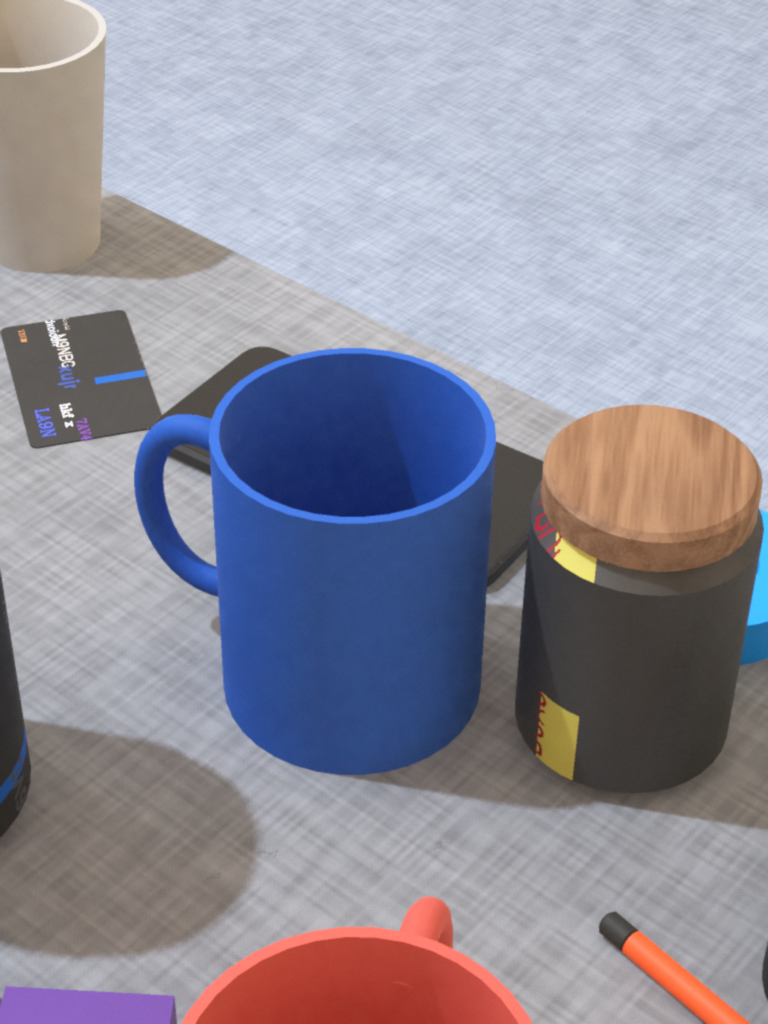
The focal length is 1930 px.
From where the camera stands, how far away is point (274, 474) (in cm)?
64.9

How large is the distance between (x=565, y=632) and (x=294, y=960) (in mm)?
166

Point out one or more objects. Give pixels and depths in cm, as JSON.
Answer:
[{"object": "mug", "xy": [335, 594], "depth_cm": 58.2}]

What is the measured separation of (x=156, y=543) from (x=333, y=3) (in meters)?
2.10

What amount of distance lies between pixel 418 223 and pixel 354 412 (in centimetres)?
158.7

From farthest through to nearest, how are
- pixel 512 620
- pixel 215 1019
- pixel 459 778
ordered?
pixel 512 620 > pixel 459 778 > pixel 215 1019

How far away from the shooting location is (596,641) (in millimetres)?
583

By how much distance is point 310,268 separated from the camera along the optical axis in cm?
212.9

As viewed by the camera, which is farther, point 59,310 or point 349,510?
point 59,310

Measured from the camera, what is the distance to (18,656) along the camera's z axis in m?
0.67

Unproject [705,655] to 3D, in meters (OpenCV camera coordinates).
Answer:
(0.098, 0.044, 0.587)

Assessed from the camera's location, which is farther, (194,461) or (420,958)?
(194,461)

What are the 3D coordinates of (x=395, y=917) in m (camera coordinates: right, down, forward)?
(0.004, 0.123, 0.589)

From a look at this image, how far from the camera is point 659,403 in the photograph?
1.95 m

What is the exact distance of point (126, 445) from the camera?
76.5 cm

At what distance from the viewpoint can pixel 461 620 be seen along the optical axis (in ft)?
2.01

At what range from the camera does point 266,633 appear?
1.982 ft

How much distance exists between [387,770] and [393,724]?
0.069 ft
